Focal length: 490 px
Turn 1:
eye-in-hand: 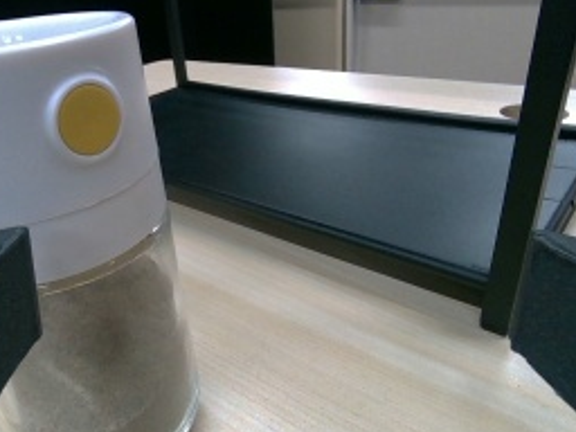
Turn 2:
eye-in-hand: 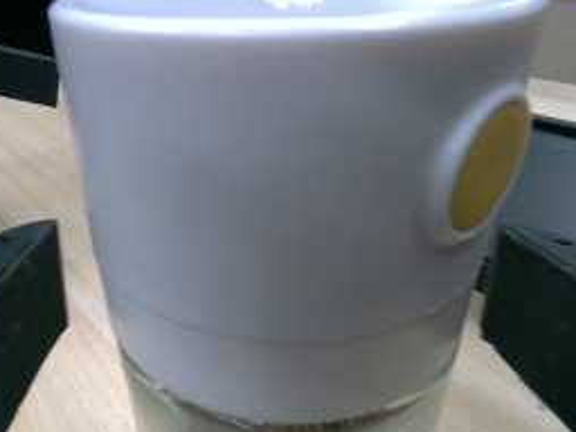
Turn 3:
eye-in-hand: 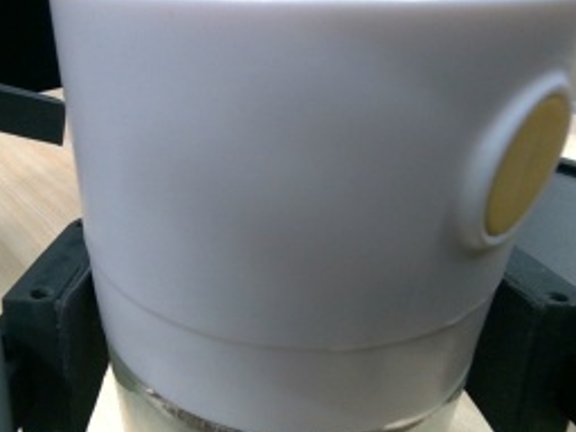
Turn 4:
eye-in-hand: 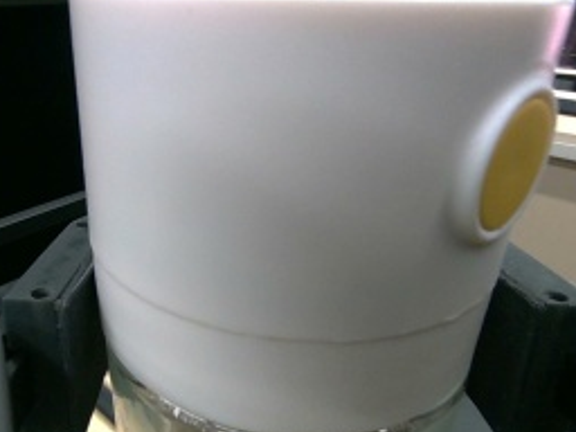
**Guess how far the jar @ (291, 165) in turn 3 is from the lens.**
approx. 0.044 meters

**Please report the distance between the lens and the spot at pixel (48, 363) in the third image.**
approx. 0.067 meters

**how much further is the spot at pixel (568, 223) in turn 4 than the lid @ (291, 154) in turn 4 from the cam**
approx. 1.345 meters

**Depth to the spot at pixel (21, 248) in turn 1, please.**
approx. 0.074 meters

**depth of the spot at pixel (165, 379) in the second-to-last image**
approx. 0.062 meters

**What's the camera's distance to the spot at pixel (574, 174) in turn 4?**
approx. 1.353 meters

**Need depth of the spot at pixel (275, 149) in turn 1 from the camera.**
approx. 0.350 meters

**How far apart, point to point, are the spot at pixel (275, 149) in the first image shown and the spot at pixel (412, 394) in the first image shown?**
approx. 0.216 meters

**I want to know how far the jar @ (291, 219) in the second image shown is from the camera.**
approx. 0.046 meters

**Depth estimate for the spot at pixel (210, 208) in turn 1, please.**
approx. 0.293 meters

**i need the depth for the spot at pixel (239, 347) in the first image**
approx. 0.190 meters

